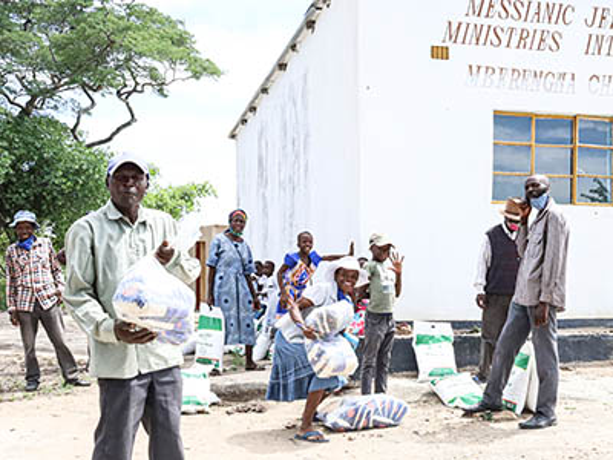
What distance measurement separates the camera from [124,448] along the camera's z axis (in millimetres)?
2812

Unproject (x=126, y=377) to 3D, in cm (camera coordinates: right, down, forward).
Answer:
(-74, 61, 277)

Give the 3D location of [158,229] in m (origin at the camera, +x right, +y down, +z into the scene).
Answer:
(-0.66, 0.00, 3.00)

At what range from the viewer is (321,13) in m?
8.90

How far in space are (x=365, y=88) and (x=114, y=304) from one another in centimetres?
508

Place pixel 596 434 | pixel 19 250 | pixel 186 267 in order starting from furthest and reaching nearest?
pixel 19 250
pixel 596 434
pixel 186 267

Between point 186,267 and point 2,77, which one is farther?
point 2,77

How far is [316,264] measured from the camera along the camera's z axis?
711cm

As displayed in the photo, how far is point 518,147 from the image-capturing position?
7604mm

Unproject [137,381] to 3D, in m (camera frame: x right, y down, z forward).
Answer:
(-0.71, 0.63, 2.82)

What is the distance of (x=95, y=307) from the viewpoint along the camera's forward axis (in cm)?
276

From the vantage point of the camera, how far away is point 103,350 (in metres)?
2.80

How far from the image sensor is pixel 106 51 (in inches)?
795

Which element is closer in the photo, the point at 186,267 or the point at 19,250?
the point at 186,267

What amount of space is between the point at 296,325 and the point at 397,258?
4.35ft

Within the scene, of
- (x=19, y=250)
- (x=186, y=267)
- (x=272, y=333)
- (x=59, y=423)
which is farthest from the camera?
(x=272, y=333)

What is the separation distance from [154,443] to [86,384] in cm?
433

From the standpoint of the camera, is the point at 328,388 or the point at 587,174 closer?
the point at 328,388

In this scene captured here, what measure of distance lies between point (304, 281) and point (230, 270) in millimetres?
794

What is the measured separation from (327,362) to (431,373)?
2.33 meters

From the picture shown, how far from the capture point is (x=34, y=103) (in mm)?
20205

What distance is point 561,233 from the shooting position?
471 centimetres

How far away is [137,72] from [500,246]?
17707 mm
